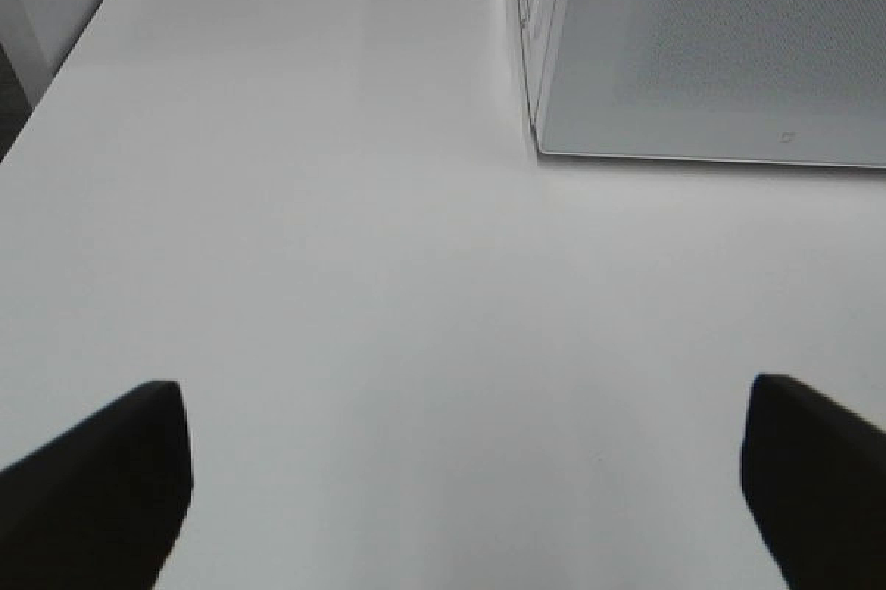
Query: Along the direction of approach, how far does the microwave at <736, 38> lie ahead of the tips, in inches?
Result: 13.7 inches.
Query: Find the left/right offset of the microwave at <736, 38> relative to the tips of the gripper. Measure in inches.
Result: 6.5 inches right.
